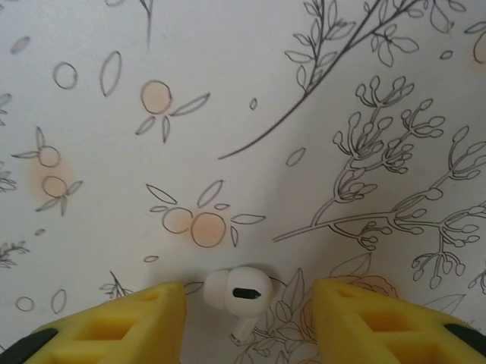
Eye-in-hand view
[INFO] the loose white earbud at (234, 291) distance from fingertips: 0.006 metres.
